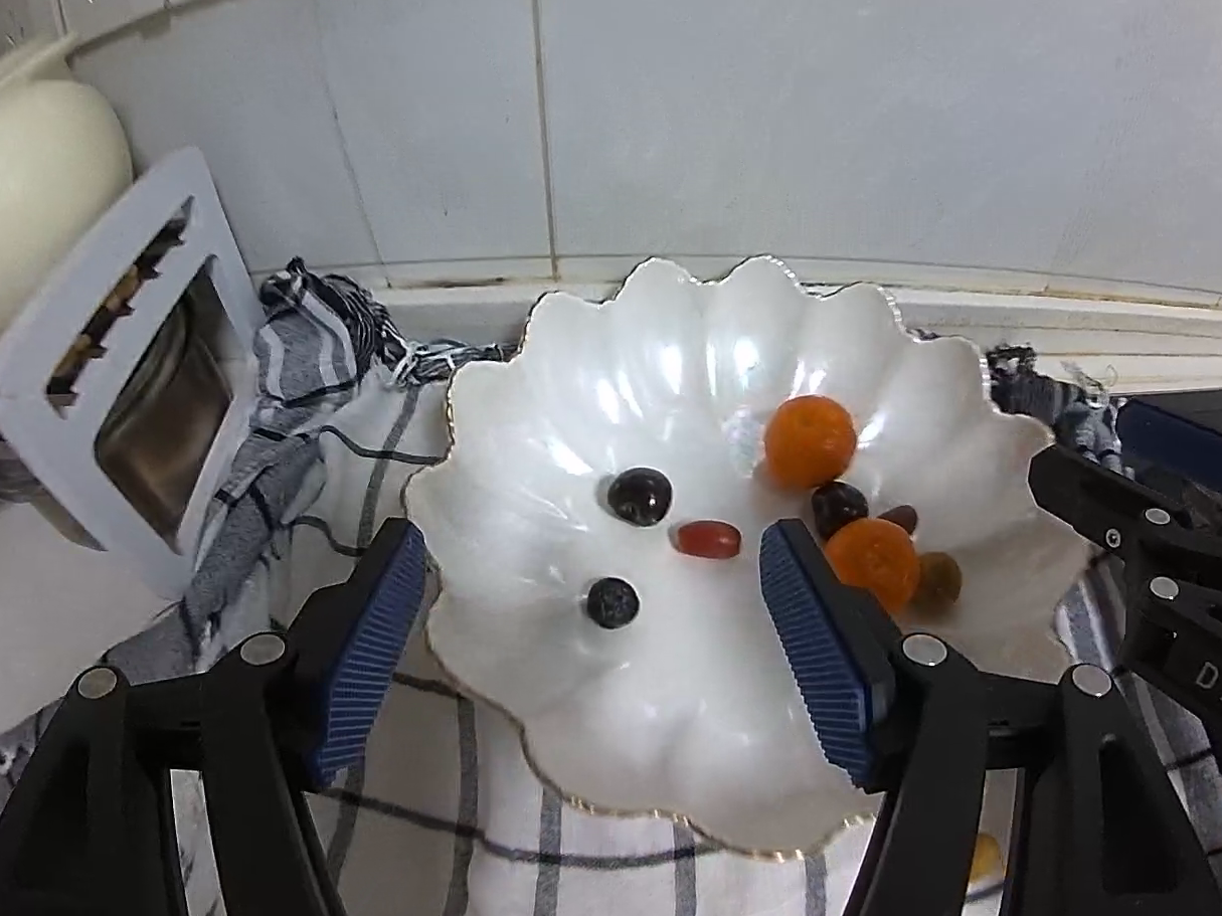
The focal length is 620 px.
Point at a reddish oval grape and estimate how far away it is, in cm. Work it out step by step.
Position in the image: (713, 540)
Edge pixels: (673, 539), (740, 539)
Apparent size = 740 - 673 = 67 px
Real size ≈ 3.1 cm
Distance from the camera = focal length · real size / apparent size = 620 · 3.1 / 67 = 28.7 cm
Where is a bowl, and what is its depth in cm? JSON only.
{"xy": [675, 713], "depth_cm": 21.9}
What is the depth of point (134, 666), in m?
0.208
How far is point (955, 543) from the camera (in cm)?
25.5
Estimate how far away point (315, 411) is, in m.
0.318
